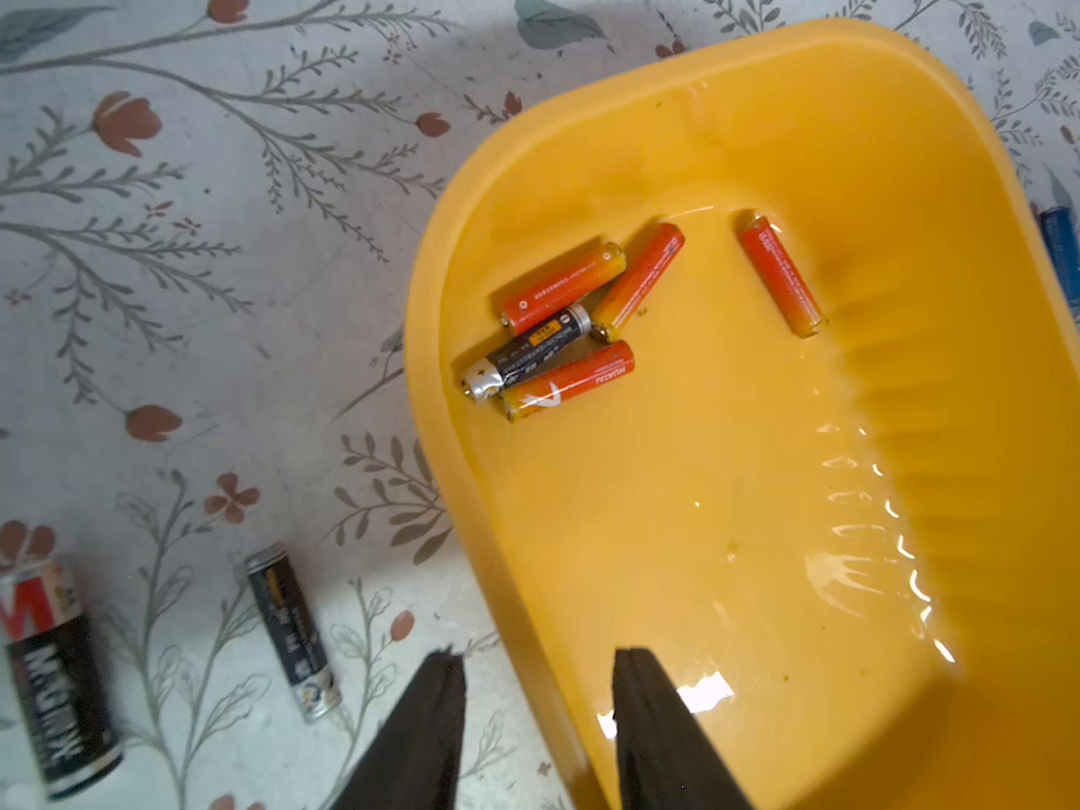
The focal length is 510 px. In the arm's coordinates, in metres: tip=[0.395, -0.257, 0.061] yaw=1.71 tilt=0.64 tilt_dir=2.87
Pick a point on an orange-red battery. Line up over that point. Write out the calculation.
Orange-red battery: at (544, 392)
Where the gripper would land: (553, 676)
Error right in the picture ≈ 0.011 m
Error up in the picture ≈ 0.055 m
Picture right, in the arm's axes = (cos(yaw), sin(yaw)) = (cos(1.71), sin(1.71)) = (-0.139, 0.990)
Picture up, in the arm's axes = (-sin(yaw), cos(yaw)) = (-0.990, -0.139)
Move = error right × picture right + error up × picture up = 0.011 × (-0.139, 0.990) + 0.055 × (-0.990, -0.139) = (-0.056, 0.003) m
Goal = tip + move = (0.395, -0.257) + (-0.056, 0.003) = (0.339, -0.254) m
Length of the move = √((-0.056)² + 0.003²) = 0.056 m
Lined up before moving (within 0.02 m)? 0.056 ≥ 0.02, so no
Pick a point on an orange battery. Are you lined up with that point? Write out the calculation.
Orange battery: at (624, 298)
Where the gripper would land: (553, 676)
Error right in the picture ≈ 0.037 m
Error up in the picture ≈ 0.084 m
Picture right, in the arm's axes = (cos(yaw), sin(yaw)) = (cos(1.71), sin(1.71)) = (-0.139, 0.990)
Picture up, in the arm's axes = (-sin(yaw), cos(yaw)) = (-0.990, -0.139)
Move = error right × picture right + error up × picture up = 0.037 × (-0.139, 0.990) + 0.084 × (-0.990, -0.139) = (-0.088, 0.025) m
Goal = tip + move = (0.395, -0.257) + (-0.088, 0.025) = (0.307, -0.232) m
Length of the move = √((-0.088)² + 0.025²) = 0.091 m
Lined up (within 0.02 m)? 0.091 ≥ 0.02, so no
